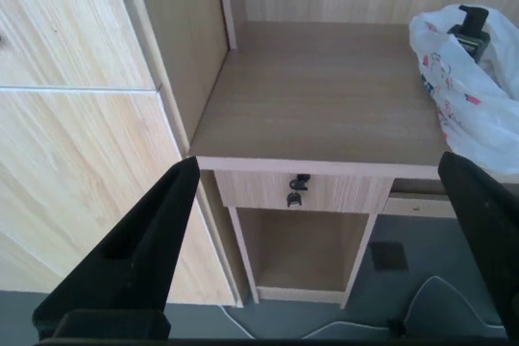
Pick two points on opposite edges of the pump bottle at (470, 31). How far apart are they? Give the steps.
Actual size ≈ 5.7 cm
Opposite edges: (457, 25), (489, 40)
Size in pixels = √((489 − 457)² + (40 − 25)²) = 35 px
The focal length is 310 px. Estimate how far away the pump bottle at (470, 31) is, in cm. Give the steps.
Distance from the camera = focal length × actual size / size in pixels = 310 × 5.7 / 35 = 50.5 cm
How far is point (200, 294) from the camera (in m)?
0.921
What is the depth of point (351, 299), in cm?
105.5
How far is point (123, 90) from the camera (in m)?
0.391
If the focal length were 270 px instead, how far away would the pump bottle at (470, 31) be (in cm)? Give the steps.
Distance from the camera = focal length × actual size / size in pixels = 270 × 5.7 / 35 = 44.0 cm
